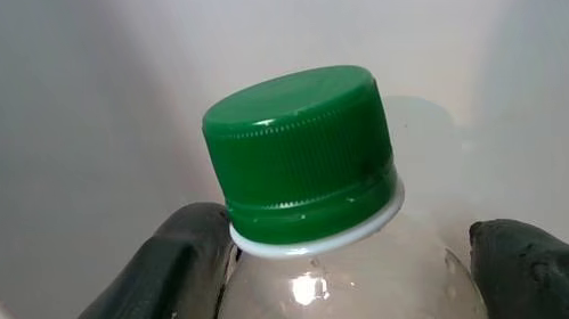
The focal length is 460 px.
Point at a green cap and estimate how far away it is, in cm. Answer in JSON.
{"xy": [299, 145], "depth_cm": 6.2}
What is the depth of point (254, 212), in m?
0.07
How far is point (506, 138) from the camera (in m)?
0.10
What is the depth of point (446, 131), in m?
0.10
